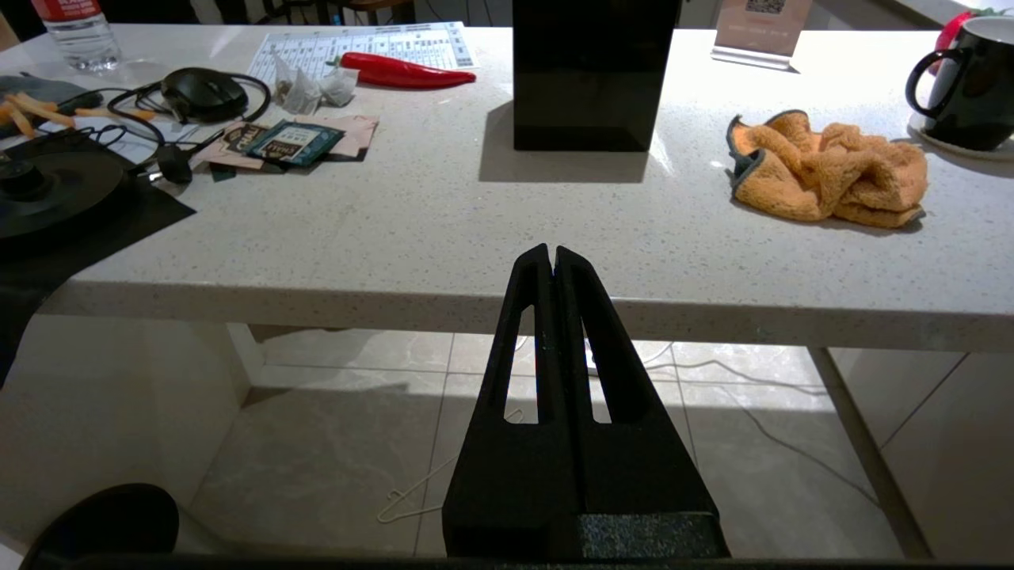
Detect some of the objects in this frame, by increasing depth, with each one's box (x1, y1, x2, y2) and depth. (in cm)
1. orange cloth: [727, 110, 928, 228]; 44.4 cm
2. black box: [513, 0, 682, 152]; 44.9 cm
3. black mug: [905, 17, 1014, 151]; 47.0 cm
4. black computer mouse: [161, 67, 249, 122]; 55.9 cm
5. crumpled clear plastic: [273, 52, 359, 115]; 56.9 cm
6. red chili pepper: [341, 52, 476, 89]; 62.1 cm
7. black trash bin: [20, 484, 232, 570]; 85.2 cm

